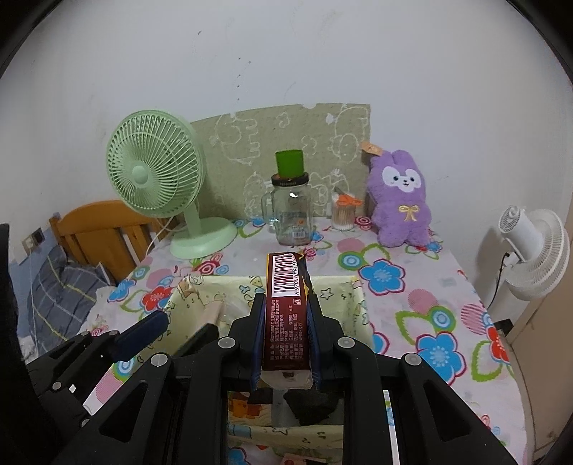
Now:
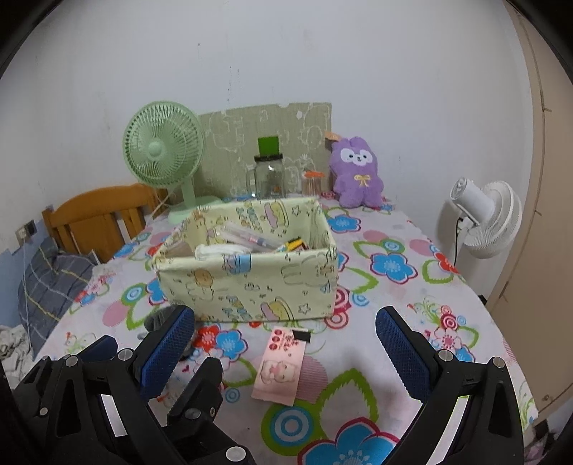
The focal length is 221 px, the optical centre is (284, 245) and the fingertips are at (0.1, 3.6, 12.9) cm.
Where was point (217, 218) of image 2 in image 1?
[215, 293]
